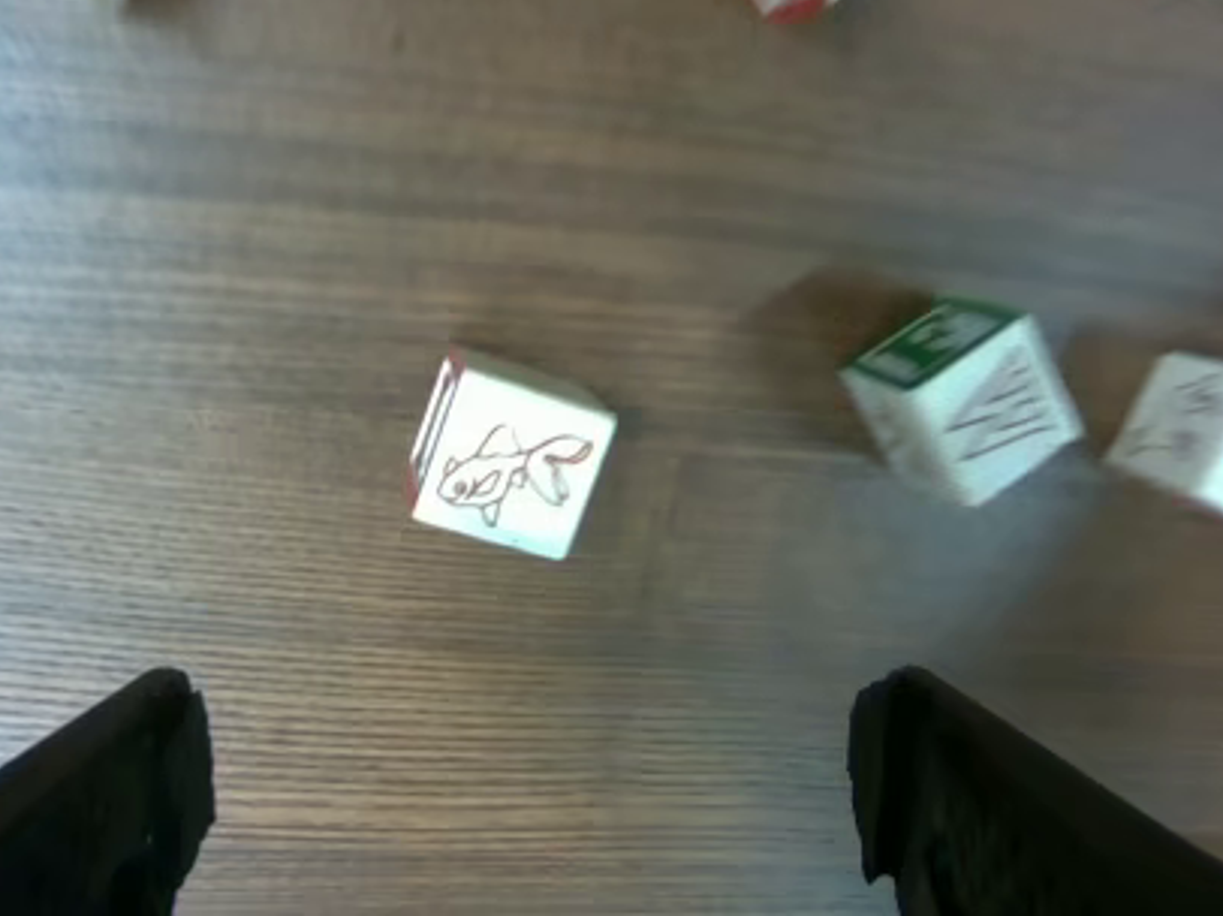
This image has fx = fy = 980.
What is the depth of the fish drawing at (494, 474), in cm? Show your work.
Physical size ≈ 2.3 cm
Edge pixels: (443, 467), (568, 486)
Size in the image = √((568 − 443)² + (486 − 467)²) = 126 px
Distance from the camera = focal length × physical size / size in the image = 980 × 2.3 / 126 = 17.9 cm
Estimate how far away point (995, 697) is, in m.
0.25
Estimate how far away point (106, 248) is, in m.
0.19
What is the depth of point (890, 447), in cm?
21.9
